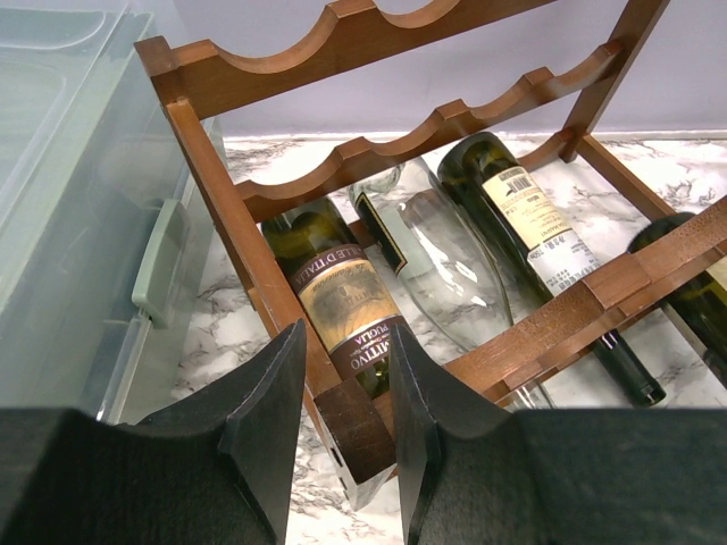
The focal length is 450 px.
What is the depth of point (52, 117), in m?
0.274
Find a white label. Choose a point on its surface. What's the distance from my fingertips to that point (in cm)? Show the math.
Where the fingertips would meet: at (347, 334), depth ≈ 14.9 cm
White label: at (561, 260), depth ≈ 38.9 cm
Forward = object depth - fingertip depth = 38.9 - 14.9 = 24.0 cm
Right of the fingertips ≈ 17.7 cm
Down from the fingertips ≈ -3.4 cm
Straight-line distance = √(forward² + right² + down²) = √(24.0² + 17.7² + (-3.4)²) = 30.0 cm
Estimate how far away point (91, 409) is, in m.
0.278
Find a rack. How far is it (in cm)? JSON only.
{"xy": [200, 80], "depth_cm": 23.1}
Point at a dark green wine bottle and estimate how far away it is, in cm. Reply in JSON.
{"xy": [352, 311], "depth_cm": 35.2}
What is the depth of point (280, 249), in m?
0.403
